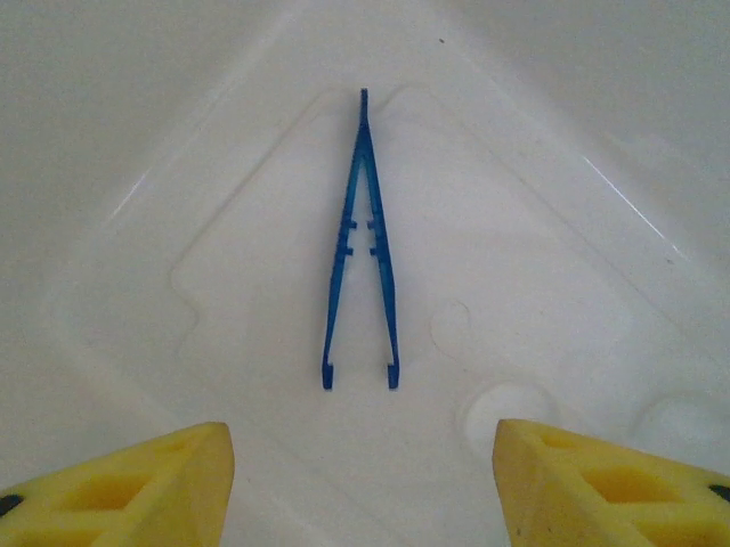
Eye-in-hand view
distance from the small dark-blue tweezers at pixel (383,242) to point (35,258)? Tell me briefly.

Looks like 129 mm.

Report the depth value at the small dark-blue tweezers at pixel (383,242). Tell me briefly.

Estimated at 165 mm.

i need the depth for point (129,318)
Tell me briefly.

Roughly 167 mm from the viewpoint.

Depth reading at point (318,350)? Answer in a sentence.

I'd estimate 170 mm.

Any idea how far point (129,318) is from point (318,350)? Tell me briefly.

Approximately 72 mm.

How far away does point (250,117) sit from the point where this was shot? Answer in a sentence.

It's roughly 162 mm from the lens.

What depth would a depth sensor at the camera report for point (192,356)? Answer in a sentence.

I'd say 168 mm.

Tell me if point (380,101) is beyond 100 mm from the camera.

yep

